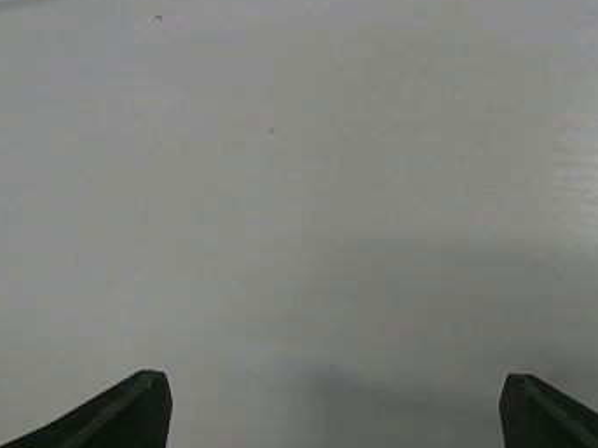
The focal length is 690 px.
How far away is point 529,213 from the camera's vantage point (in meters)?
0.19

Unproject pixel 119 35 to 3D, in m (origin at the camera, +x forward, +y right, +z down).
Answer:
(0.273, -0.068, -0.071)

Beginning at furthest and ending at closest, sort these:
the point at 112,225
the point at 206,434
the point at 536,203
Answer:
1. the point at 112,225
2. the point at 206,434
3. the point at 536,203

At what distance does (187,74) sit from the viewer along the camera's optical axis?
0.26m

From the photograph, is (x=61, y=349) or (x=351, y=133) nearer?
(x=351, y=133)

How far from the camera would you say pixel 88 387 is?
0.899ft

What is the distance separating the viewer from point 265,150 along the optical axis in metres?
0.24

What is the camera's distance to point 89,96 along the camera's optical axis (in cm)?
28.0

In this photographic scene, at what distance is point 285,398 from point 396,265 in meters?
0.06

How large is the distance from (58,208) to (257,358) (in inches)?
4.33

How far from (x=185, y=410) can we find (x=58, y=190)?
105mm

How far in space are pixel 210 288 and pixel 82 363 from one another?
0.07 m

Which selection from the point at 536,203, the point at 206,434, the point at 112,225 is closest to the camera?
the point at 536,203

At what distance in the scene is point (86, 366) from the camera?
0.903ft

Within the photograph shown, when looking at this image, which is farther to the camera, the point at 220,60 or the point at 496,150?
the point at 220,60

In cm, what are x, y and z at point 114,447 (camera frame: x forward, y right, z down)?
(11.3, -3.1, 3.7)

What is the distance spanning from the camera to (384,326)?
214mm

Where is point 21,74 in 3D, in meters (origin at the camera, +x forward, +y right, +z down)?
(0.300, -0.115, -0.062)

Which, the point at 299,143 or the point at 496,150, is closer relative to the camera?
the point at 496,150

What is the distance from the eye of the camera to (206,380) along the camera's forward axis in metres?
0.25

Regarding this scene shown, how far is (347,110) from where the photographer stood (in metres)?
0.22

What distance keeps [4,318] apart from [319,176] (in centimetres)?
16.2

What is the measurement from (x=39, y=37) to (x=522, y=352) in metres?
0.23
